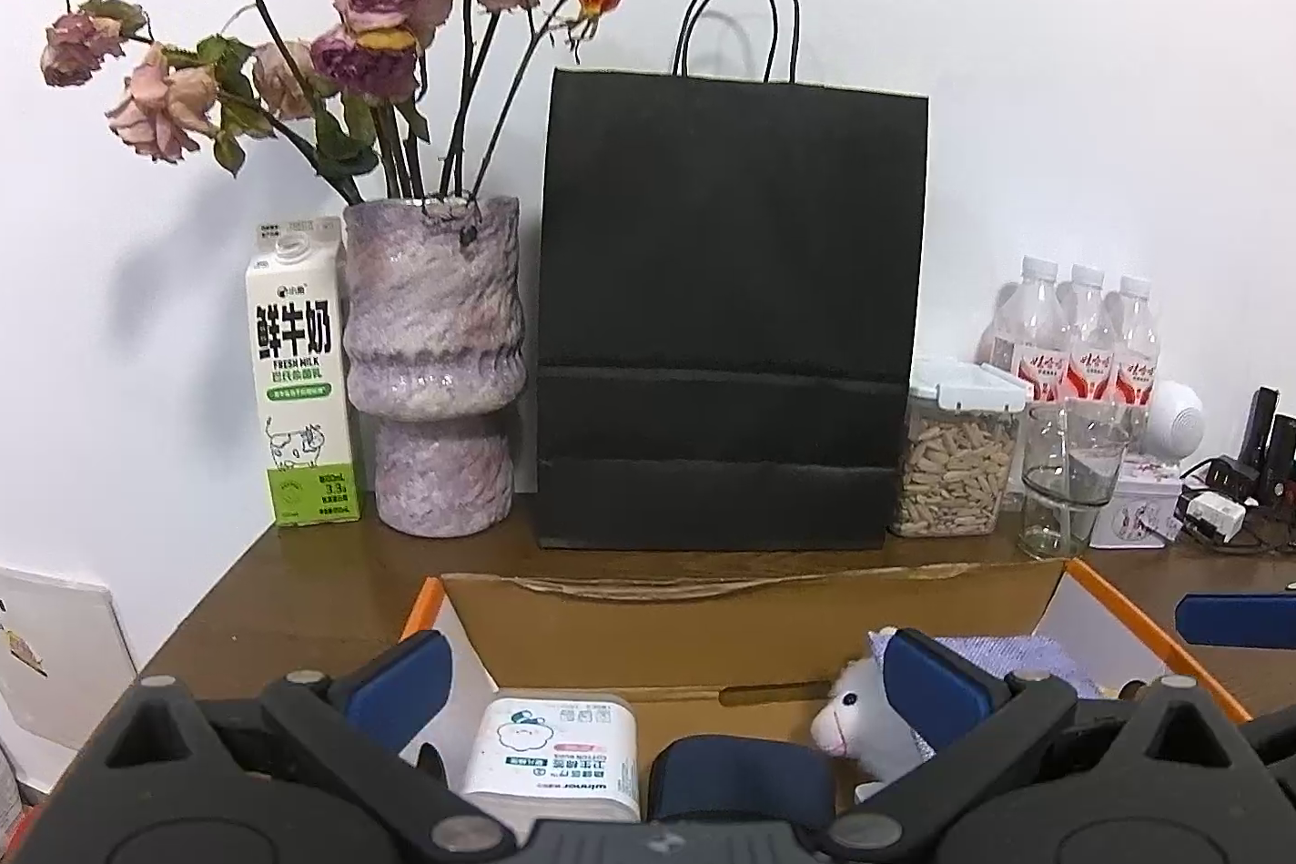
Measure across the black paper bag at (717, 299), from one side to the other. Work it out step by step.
True size ≈ 24.9 cm
Edge pixels: (540, 293), (915, 306)
Size in pixels = √((915 - 540)² + (306 - 293)²) = 375 px
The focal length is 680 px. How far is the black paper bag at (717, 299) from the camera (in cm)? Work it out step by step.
Distance from the camera = focal length × true size / size in pixels = 680 × 24.9 / 375 = 45.2 cm
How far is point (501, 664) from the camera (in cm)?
30.9
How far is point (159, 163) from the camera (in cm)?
46.0
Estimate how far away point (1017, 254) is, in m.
0.536
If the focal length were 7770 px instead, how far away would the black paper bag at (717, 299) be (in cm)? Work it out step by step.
Distance from the camera = focal length × true size / size in pixels = 7770 × 24.9 / 375 = 515.9 cm
